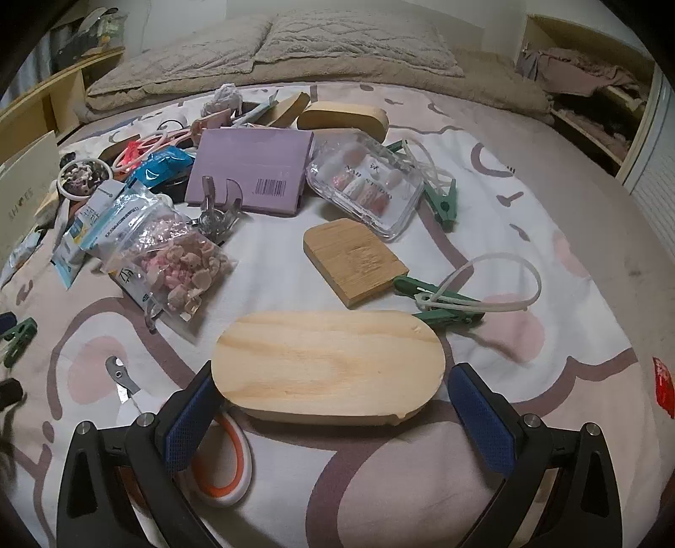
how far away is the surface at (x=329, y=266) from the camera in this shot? The depth is 0.135 m.
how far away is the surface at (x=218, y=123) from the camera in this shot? The depth is 0.238 m.
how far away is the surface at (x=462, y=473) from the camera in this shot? The depth is 0.076 m.
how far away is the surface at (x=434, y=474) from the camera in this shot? The depth is 0.077 m.
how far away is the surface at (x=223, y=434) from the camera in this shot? The depth is 0.085 m.
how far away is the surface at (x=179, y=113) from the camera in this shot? The depth is 0.316 m.
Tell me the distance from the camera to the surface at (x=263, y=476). Maybe 0.076 m.
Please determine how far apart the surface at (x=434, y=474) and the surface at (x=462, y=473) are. About 0.012 m, straight-line.
